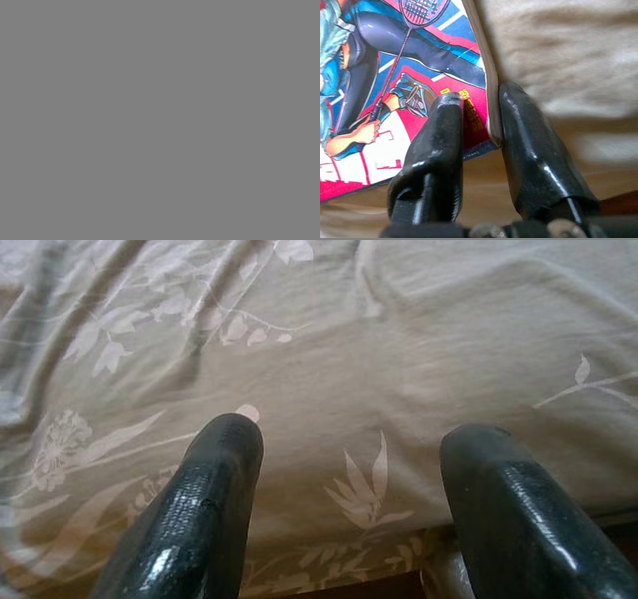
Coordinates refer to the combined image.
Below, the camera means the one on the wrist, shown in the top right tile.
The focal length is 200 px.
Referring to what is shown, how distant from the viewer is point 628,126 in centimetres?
8.8

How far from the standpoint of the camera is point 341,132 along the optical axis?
151 mm

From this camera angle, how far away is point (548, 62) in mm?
92

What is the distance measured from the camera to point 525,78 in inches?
3.76

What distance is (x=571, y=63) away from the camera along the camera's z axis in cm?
8.9

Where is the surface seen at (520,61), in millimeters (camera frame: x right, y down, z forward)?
(21, -28, 96)

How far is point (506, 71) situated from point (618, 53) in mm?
48

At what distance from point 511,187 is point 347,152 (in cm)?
13.2

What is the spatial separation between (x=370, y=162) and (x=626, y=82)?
0.151 meters

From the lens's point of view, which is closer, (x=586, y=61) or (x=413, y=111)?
(x=586, y=61)

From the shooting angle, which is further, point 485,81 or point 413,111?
point 413,111

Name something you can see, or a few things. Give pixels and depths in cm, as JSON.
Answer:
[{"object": "cover", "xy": [395, 89], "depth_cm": 12.9}]

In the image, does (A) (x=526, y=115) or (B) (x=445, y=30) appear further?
(B) (x=445, y=30)

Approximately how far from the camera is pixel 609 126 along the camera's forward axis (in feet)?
0.295

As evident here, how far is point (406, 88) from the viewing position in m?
0.124

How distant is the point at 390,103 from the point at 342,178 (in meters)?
0.071

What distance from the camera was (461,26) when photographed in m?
0.107

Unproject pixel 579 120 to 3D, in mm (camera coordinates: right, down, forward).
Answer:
(49, 1, 92)
